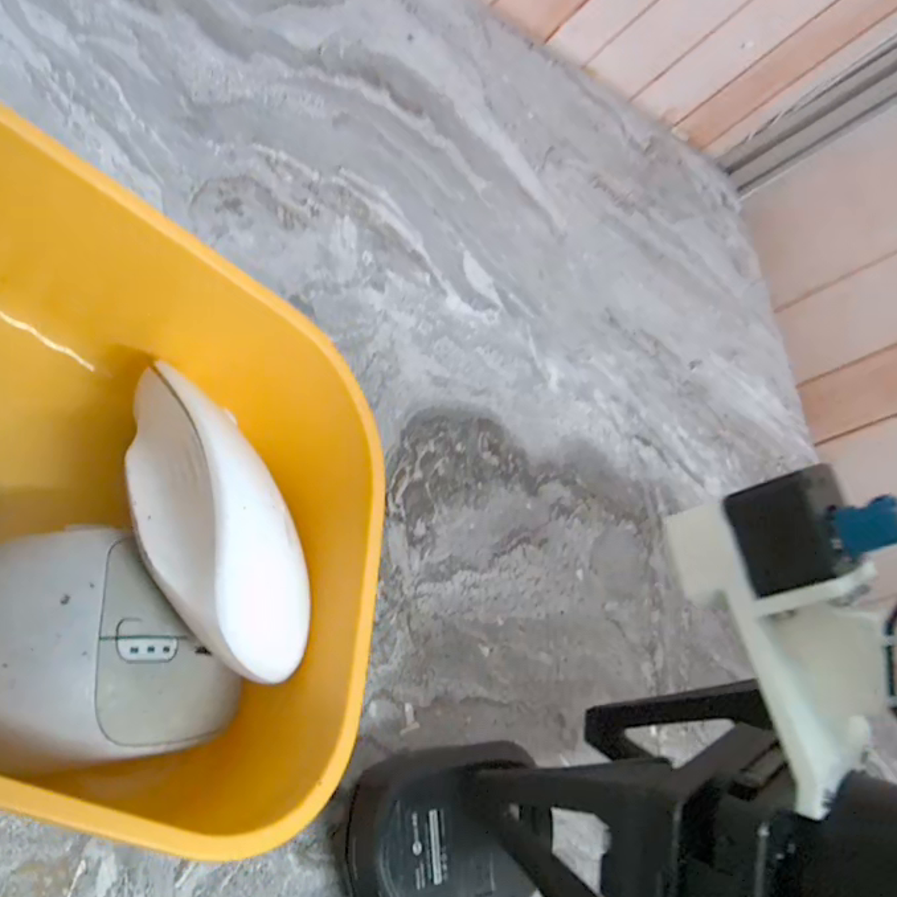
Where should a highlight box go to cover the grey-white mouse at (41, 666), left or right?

left

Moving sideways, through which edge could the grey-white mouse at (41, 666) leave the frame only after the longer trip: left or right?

right

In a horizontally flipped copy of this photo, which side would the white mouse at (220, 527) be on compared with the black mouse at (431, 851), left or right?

right

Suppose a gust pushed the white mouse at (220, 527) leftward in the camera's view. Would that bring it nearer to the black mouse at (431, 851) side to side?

no

